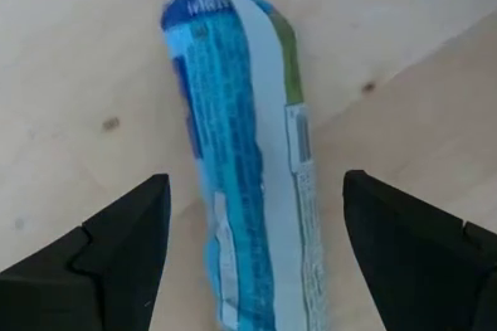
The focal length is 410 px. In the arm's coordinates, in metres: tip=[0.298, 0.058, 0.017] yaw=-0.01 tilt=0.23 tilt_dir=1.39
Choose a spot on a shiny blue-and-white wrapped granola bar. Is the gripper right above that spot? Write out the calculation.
Shiny blue-and-white wrapped granola bar: pixel (240, 149)
Where the gripper would land: (252, 181)
Error right in the picture ~ -0.003 m
Error up in the picture ~ 0.009 m
Picture right, in the arm's axes = (cos(yaw), sin(yaw)) = (cos(-0.01), sin(-0.01)) = (1.000, -0.010)
Picture up, in the arm's axes = (-sin(yaw), cos(yaw)) = (0.010, 1.000)
Move = error right * picture right + error up * picture up = -0.003 * (1.000, -0.010) + 0.009 * (0.010, 1.000) = (-0.003, 0.009) m
Goal = tip + move = (0.298, 0.058) + (-0.003, 0.009) = (0.295, 0.067) m
Length of the move = sqrt((-0.003)**2 + 0.009**2) = 0.009 m
Lined up (within 0.02 m)? 0.009 < 0.02, so yes
